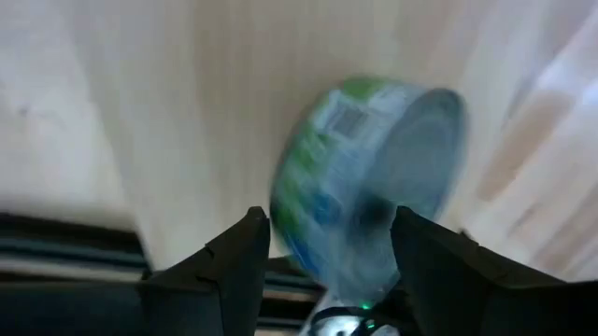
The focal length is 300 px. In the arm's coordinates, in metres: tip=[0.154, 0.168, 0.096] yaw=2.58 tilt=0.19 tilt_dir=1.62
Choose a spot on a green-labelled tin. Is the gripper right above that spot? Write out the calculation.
Green-labelled tin: at (375, 178)
Spot straight below the gripper: (329, 223)
Error right in the picture: about 0.015 m
Error up in the picture: about 0.017 m
Picture right, in the arm's axes = (cos(yaw), sin(yaw)) = (cos(2.58), sin(2.58)) = (-0.846, 0.533)
Picture up, in the arm's axes = (-sin(yaw), cos(yaw)) = (-0.533, -0.846)
Move = error right * picture right + error up * picture up = 0.015 * (-0.846, 0.533) + 0.017 * (-0.533, -0.846) = (-0.022, -0.006) m
Target = tip + move = (0.154, 0.168) + (-0.022, -0.006) = (0.132, 0.162) m
Length of the move = sqrt((-0.022)^2 + (-0.006)^2) = 0.023 m
Lined up (within 0.02 m)? 0.023 >= 0.02, so no
